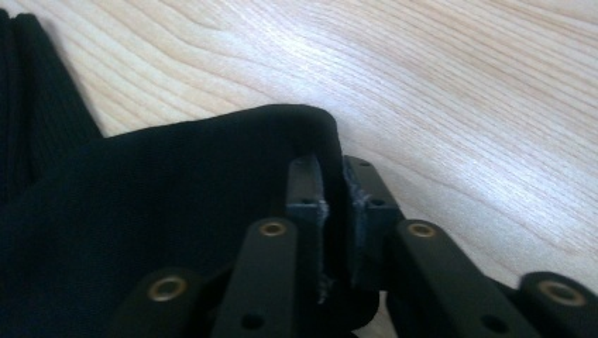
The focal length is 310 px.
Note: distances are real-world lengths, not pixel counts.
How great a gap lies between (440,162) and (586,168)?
5.0 centimetres

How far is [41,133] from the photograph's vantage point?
0.109 metres

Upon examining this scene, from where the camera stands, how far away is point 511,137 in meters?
0.113

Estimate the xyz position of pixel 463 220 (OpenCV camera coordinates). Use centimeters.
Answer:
(5.9, 1.9, 10.9)

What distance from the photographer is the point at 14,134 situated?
4.16 inches

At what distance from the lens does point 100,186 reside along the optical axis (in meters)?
0.098

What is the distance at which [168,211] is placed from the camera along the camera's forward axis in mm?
98

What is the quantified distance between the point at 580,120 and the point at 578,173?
0.020 meters

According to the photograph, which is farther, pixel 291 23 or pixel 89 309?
pixel 291 23

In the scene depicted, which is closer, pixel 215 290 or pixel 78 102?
pixel 215 290

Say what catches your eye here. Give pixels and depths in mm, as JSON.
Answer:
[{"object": "black knitted cloth", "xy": [175, 211], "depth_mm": 98}]

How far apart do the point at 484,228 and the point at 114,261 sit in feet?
0.405

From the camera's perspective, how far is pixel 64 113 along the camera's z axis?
0.363 feet

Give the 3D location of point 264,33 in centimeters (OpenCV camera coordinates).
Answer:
(-1.4, -5.7, 12.9)

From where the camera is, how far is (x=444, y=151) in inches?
4.48

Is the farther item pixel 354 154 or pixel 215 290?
pixel 354 154

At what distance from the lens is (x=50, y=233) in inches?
3.77

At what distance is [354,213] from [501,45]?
97 mm
